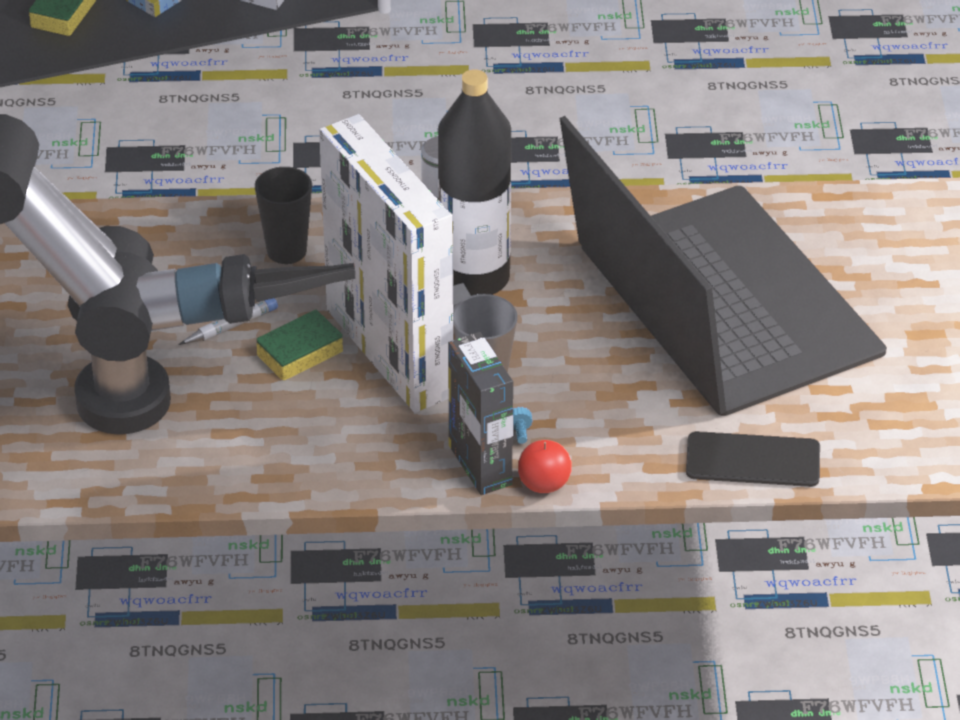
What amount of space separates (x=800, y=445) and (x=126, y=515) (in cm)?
78.8

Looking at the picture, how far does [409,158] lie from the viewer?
5.220 meters

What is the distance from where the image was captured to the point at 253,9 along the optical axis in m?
5.491

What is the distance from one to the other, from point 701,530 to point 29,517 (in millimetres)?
1221

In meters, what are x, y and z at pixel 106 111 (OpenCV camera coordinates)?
(-0.609, -0.405, 5.305)

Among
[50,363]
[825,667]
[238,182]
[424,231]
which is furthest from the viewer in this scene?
[238,182]

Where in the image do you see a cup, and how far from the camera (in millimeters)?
[284, 212], 3978 millimeters

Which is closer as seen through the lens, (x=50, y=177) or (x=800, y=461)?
(x=800, y=461)

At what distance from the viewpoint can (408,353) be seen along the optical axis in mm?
3803

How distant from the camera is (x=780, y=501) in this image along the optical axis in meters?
3.752

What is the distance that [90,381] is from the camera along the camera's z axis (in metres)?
3.846

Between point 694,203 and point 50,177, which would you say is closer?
point 694,203

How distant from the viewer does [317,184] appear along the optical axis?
203.66 inches

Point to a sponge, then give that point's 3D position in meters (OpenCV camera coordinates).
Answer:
(299, 345), at (-0.216, -0.017, 3.899)

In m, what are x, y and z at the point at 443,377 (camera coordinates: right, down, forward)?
(-0.043, 0.021, 3.845)

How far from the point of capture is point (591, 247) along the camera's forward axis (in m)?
4.026

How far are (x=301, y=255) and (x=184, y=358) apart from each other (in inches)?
8.79

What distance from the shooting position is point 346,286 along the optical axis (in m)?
3.900

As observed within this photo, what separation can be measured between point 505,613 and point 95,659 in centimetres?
56.7
